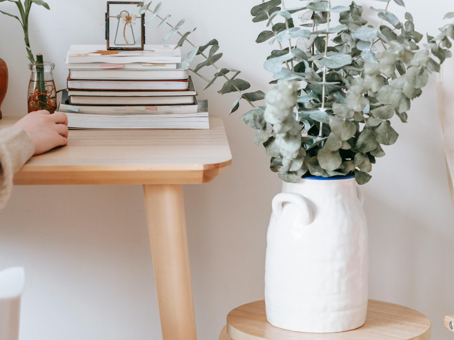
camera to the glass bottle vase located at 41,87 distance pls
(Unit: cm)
168.6 centimeters
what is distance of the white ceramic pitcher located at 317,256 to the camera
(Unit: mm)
1498 millimeters
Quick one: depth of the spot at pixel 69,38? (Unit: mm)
1807 millimeters
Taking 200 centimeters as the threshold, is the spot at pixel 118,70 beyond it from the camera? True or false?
False
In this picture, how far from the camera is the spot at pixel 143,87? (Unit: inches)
64.7 inches
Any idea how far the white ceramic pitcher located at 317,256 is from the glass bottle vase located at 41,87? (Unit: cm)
58.3 centimeters
